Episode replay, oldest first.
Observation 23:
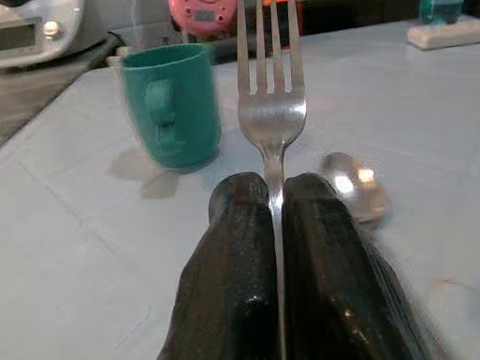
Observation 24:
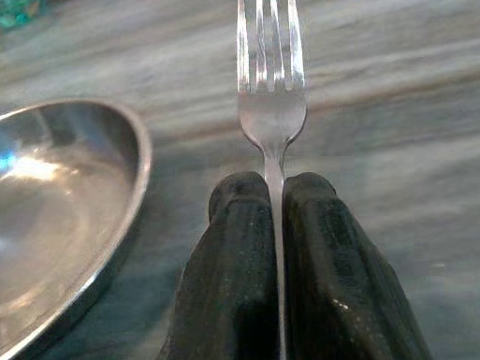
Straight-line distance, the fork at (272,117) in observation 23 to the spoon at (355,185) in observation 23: 13.5 cm.
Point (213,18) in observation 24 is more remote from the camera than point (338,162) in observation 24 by 14.6 cm.
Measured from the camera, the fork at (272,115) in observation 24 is 12.8 cm away.
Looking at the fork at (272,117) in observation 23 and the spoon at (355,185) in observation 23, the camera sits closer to the fork.
